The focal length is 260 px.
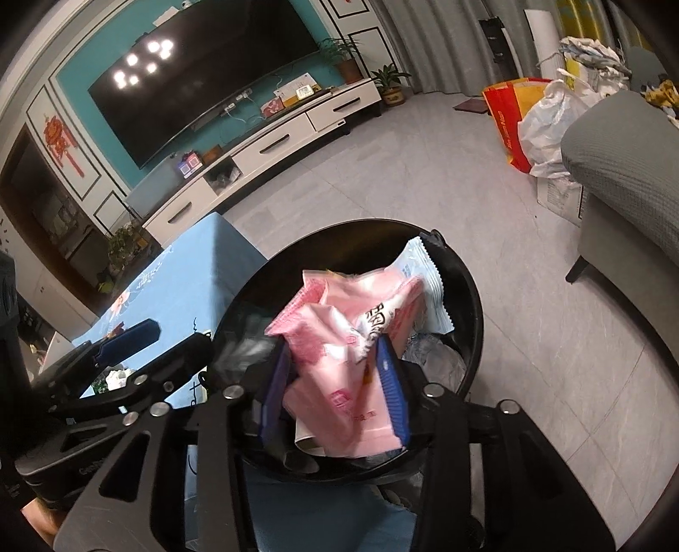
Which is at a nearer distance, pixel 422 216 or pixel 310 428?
pixel 310 428

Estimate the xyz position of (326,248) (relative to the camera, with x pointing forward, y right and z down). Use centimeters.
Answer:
(26.6, -1.0, -2.8)

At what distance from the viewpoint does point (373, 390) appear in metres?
0.116

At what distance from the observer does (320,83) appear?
1681mm

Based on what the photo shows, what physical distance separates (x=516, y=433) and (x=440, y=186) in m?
1.008

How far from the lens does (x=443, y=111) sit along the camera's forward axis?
142.8 centimetres

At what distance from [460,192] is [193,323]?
3.012 feet

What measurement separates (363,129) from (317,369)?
1.954 meters

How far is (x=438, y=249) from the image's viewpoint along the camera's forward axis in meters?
0.178

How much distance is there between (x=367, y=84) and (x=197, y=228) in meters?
1.810

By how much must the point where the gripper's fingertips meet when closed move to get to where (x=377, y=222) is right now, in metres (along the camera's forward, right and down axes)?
(0.095, 0.035, -0.084)

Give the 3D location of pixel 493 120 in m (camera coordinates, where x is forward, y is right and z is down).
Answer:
(1.105, 0.903, -0.892)

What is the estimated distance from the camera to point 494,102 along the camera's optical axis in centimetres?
65.9

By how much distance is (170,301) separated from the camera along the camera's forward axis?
335 millimetres

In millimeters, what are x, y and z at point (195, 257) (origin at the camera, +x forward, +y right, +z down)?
(387, -234, -31)

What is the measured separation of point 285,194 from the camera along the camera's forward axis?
1.466m

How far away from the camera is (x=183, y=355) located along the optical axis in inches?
4.20

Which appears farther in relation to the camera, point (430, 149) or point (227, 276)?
point (430, 149)

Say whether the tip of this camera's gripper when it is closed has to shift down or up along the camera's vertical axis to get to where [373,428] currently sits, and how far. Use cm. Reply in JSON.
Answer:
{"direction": "down", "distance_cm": 3.4}

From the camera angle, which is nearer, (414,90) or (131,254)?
(131,254)

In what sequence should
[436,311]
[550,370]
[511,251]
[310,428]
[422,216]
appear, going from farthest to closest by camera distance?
1. [422,216]
2. [511,251]
3. [550,370]
4. [436,311]
5. [310,428]

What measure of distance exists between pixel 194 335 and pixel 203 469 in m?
0.088

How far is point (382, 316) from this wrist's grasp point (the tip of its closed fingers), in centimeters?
2.8

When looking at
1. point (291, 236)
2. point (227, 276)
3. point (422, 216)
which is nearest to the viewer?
point (227, 276)

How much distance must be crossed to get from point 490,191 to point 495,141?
0.457m

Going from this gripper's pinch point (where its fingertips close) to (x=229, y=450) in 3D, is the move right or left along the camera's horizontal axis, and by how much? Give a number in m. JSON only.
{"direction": "left", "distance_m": 0.028}

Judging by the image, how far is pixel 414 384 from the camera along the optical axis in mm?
85
